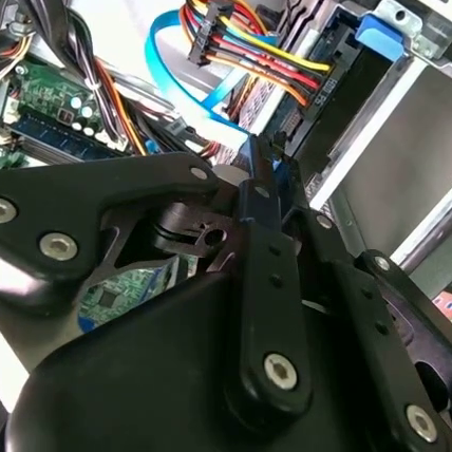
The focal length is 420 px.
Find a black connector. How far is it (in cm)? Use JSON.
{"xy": [219, 8], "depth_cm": 14.9}
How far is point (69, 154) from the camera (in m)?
0.298
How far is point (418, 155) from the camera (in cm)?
23.5
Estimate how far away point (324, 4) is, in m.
0.171
